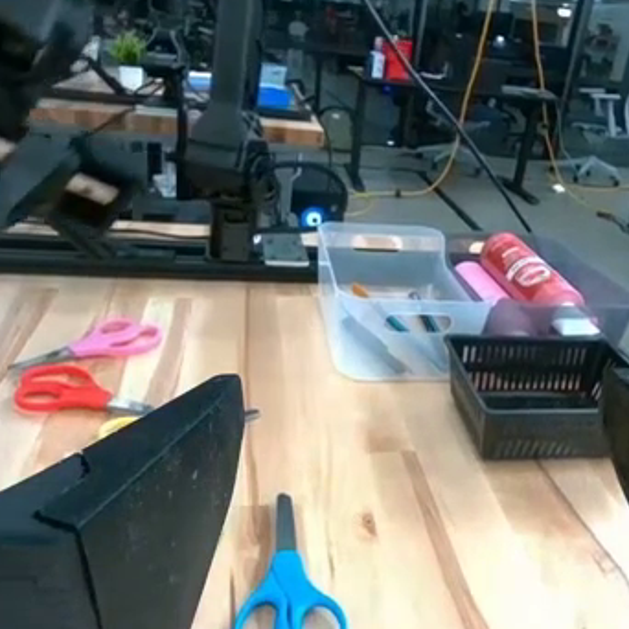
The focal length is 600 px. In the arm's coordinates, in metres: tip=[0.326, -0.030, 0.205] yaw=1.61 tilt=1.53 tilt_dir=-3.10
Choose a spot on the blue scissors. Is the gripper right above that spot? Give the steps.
Blue scissors: at (285, 591)
Spot straight below the gripper: below the image
Offset right in the image ≈ -0.044 m
Offset up in the image ≈ 0.136 m
Image right, in the arm's axes = (cos(yaw), sin(yaw)) = (cos(1.61), sin(1.61)) = (-0.039, 0.999)
Image up, in the arm's axes = (-sin(yaw), cos(yaw)) = (-0.999, -0.039)
Move = offset right × image right + offset up × image up = -0.044 × (-0.039, 0.999) + 0.136 × (-0.999, -0.039) = (-0.134, -0.049) m
New position = tip + move = (0.326, -0.030) + (-0.134, -0.049) = (0.192, -0.079) m
Length of the move = √((-0.134)² + (-0.049)²) = 0.143 m
Lined up (within 0.02 m)? 0.143 ≥ 0.02, so no
